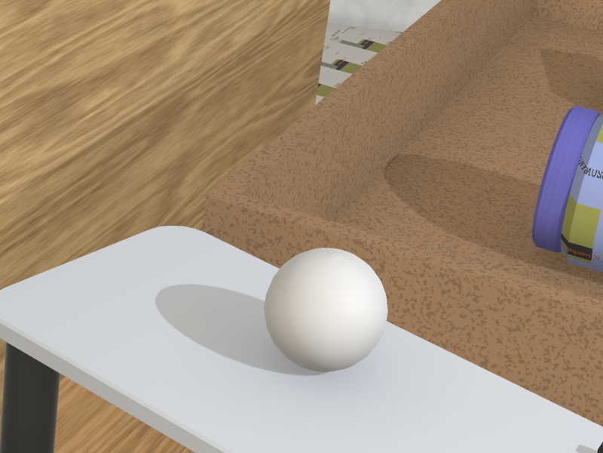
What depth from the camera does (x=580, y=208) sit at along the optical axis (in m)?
0.76

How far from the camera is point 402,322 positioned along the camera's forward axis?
0.64 metres

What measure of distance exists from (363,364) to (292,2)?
0.80 meters

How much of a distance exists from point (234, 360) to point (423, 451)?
7.7 centimetres

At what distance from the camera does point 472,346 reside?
632mm

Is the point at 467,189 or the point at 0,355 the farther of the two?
the point at 0,355

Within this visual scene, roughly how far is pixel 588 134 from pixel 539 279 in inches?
3.03

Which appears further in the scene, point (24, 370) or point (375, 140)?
point (375, 140)

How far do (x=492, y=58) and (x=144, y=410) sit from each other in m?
0.62

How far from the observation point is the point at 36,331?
1.790ft

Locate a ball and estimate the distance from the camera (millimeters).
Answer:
(325, 309), 521 millimeters

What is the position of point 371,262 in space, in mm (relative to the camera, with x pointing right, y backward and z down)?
(28, -635, 15)

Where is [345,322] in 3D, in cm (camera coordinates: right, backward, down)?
(1.5, -52.3, 3.2)

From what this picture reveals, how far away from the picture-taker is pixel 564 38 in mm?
1144

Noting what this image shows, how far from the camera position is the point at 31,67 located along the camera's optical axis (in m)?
0.91

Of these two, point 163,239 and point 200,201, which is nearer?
point 163,239

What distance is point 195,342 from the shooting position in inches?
21.78

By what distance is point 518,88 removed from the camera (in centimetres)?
103.4
